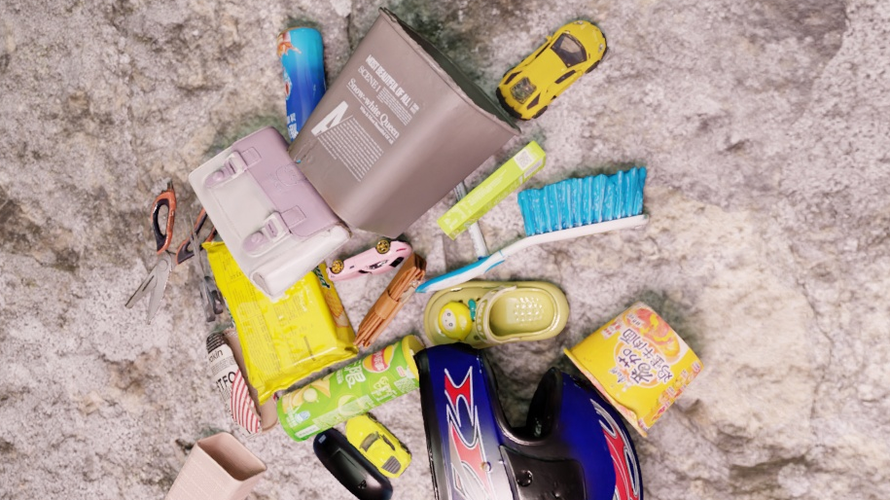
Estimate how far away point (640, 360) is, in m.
1.00
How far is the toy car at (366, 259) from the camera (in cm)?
121.5
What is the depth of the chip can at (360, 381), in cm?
120.8
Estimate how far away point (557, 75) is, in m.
1.12
